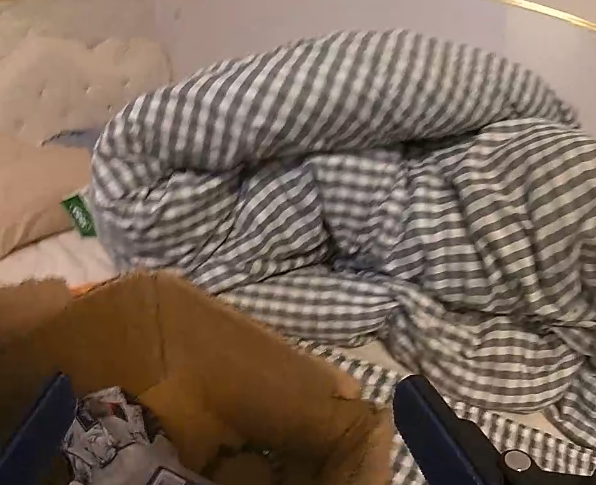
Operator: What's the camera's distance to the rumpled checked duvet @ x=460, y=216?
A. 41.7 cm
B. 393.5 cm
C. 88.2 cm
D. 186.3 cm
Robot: A.
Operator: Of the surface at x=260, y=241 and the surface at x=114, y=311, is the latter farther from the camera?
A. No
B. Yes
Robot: A.
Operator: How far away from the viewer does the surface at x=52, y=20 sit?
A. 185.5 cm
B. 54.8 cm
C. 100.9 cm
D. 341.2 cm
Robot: C.
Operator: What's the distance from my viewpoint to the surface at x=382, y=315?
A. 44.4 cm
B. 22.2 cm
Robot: A.
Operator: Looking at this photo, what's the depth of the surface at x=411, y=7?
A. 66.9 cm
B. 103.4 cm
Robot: B.
